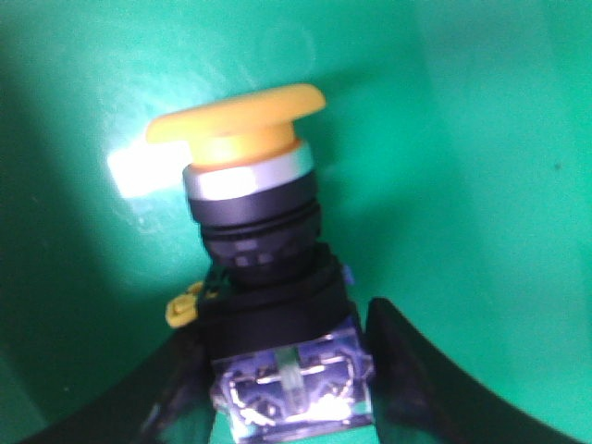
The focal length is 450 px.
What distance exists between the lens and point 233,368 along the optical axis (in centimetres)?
8.6

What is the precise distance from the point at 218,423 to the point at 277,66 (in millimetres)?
89

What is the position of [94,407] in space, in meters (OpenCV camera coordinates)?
(-0.030, 0.030, 0.071)

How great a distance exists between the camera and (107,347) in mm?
136

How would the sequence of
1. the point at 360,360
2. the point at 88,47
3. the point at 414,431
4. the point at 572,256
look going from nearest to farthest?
the point at 414,431 → the point at 360,360 → the point at 88,47 → the point at 572,256

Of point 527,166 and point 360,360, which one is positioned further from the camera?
point 527,166

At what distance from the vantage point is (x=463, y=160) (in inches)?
5.19

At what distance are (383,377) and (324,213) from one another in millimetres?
61

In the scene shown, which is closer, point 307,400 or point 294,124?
point 307,400

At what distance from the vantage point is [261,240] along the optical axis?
94 mm

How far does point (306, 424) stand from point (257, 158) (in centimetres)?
6.1

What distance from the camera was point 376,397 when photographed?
0.075m

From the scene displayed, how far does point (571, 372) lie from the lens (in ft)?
0.490

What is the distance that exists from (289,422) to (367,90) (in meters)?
0.086

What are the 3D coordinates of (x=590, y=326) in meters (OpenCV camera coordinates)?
(0.095, 0.037, 0.147)

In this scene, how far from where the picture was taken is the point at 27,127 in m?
0.120

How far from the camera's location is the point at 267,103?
0.091 metres

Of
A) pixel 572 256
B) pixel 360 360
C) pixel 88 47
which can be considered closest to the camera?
pixel 360 360

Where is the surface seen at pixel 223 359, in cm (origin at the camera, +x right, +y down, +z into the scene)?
(-1.3, 2.7, 8.4)

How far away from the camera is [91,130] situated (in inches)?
4.81

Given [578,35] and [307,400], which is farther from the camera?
[578,35]

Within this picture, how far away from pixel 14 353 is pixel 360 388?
104 millimetres

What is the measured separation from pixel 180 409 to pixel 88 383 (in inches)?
3.33
